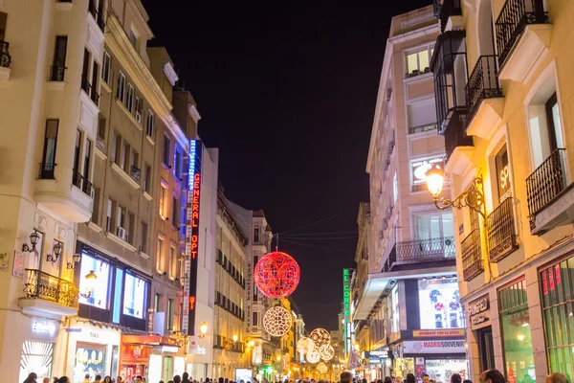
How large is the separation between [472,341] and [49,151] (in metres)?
13.3

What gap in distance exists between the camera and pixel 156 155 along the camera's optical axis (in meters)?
30.0

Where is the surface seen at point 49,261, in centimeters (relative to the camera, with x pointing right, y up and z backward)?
(-736, -218, -1853)

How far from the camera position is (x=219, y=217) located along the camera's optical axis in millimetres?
44531

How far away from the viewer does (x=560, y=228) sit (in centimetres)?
873

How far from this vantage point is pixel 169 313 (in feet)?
104

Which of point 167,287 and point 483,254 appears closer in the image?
point 483,254

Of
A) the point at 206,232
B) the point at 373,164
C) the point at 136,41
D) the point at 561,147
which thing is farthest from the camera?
the point at 373,164

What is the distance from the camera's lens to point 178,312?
32.5 meters

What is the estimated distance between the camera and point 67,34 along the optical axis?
19.2 metres

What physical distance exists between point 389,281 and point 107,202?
16.2 meters

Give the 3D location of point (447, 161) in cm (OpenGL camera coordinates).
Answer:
(410, 77, -1531)

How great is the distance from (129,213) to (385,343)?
20.5 meters

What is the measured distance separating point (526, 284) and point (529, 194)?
172cm

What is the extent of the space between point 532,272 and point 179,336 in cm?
2383

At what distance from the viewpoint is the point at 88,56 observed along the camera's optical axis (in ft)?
66.6

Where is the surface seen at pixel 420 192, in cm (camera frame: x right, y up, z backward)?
(704, -8, -3159)

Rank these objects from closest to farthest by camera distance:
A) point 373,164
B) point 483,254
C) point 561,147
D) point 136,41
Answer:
point 561,147, point 483,254, point 136,41, point 373,164

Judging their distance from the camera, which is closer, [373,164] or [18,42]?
[18,42]

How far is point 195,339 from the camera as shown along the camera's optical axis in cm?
3309

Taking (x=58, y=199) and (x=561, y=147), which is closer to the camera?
(x=561, y=147)

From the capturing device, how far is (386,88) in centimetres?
3759

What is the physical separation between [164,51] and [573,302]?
1064 inches
